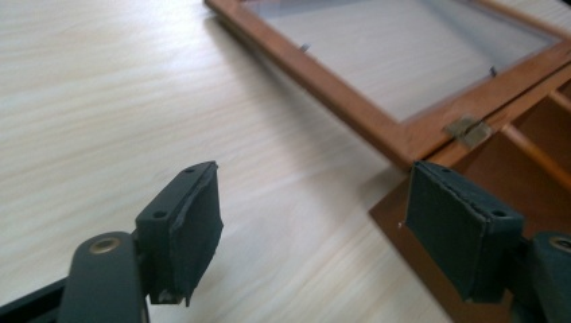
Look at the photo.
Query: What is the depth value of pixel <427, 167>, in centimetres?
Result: 9.1
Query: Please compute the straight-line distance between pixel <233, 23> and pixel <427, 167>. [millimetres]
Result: 170
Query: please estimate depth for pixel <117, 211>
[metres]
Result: 0.135
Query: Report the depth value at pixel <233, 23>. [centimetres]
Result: 20.3
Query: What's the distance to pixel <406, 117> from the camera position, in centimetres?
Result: 21.6
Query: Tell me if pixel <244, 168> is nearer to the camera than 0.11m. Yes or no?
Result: No.
